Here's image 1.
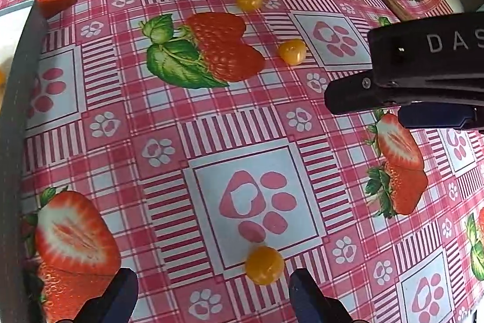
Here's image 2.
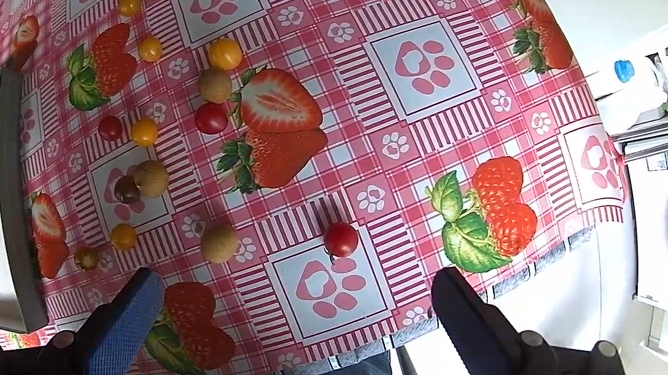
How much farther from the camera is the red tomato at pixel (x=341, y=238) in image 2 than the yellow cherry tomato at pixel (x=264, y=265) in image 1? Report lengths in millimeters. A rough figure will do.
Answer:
57 mm
